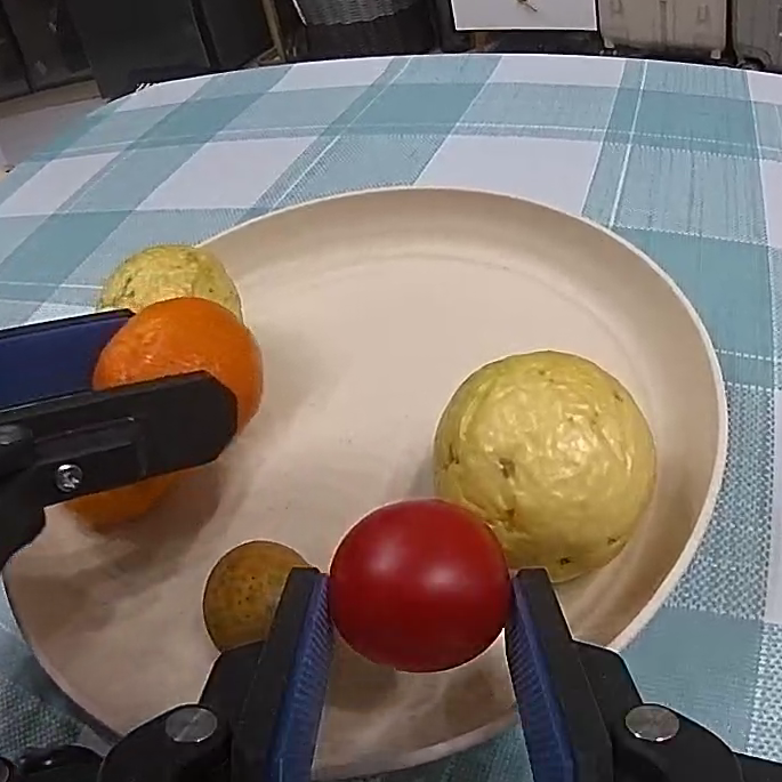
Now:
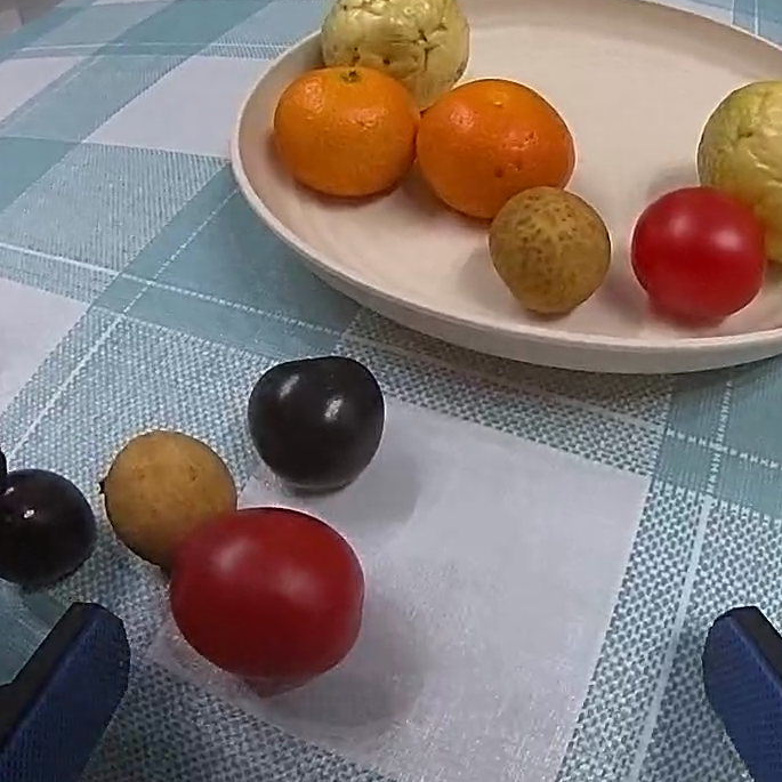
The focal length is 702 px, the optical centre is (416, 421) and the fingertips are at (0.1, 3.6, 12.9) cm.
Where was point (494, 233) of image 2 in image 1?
[203, 599]
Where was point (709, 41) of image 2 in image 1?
[527, 231]
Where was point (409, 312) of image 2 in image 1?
[103, 710]
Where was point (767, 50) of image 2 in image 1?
[585, 235]
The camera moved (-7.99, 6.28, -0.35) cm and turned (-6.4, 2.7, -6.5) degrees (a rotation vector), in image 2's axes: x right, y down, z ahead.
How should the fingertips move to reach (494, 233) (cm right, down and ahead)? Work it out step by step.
Same point in image 1: (203, 599)
Lens distortion: small
Without the rotation = (203, 599) rotated by (6.4, -2.7, 6.5) degrees = (157, 493)
Parallax in x = 157 - 494 = -337 px
Pixels from centre = 157 - 416 = -259 px
Depth = (focal length * move right - pixels from centre * move ahead) / parallax = (702 * (-7.99) - (-259) * (-0.35)) / (-337) = (-5608.98 - 90.65) / (-337) = -5699.63 / (-337) = 16.9 cm
Right of the camera ≈ 1.9 cm
Down from the camera ≈ -4.7 cm
From the fingertips = (right, down, depth) - fingertips = (1.9, -4.7, 16.9) - (0.1, 3.6, 12.9) = (1.8, -8.3, 4.0) cm
Would closing now pinch that exact spot? no
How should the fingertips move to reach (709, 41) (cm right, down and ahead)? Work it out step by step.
Same point in image 1: (527, 231)
Lens distortion: too large to triangulate
Estimated depth ≈ 23.1 cm
Right of the camera ≈ 11.6 cm
Down from the camera ≈ -15.1 cm
From the fingertips = (right, down, depth) - fingertips = (11.6, -15.1, 23.1) - (0.1, 3.6, 12.9) = (11.5, -18.7, 10.2) cm
Would closing now pinch that exact spot? no
